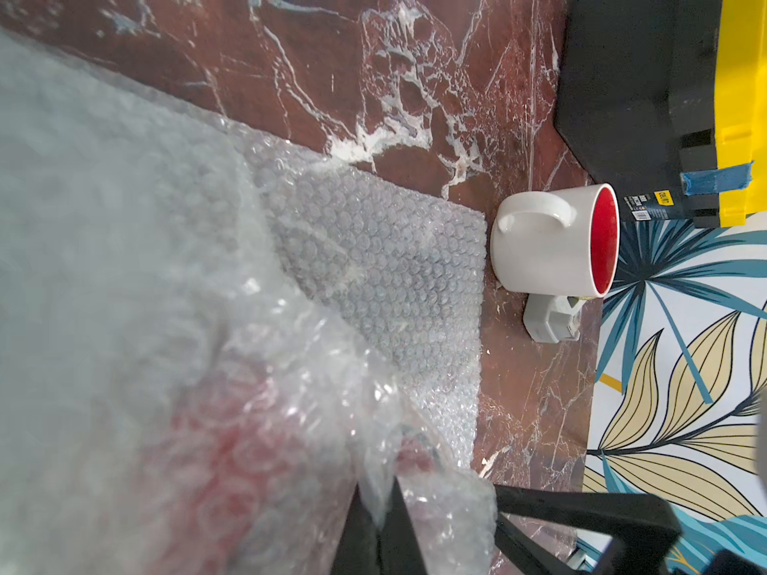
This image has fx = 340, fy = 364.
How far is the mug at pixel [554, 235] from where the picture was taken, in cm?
approximately 25.8 cm
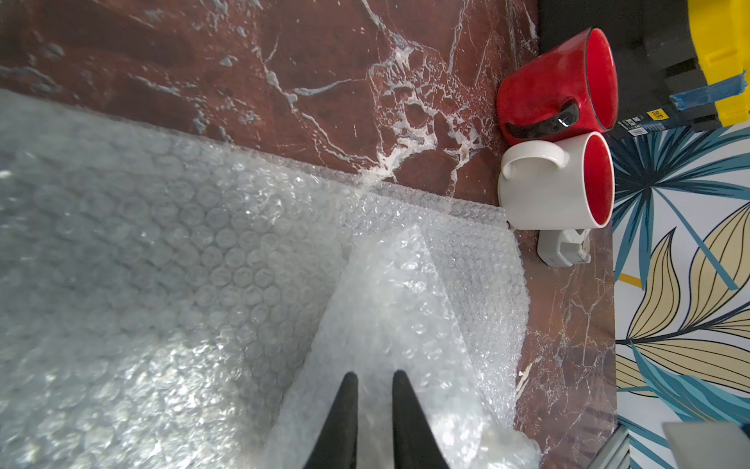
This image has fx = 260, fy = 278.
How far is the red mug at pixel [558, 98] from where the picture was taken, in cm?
approximately 23.8 cm
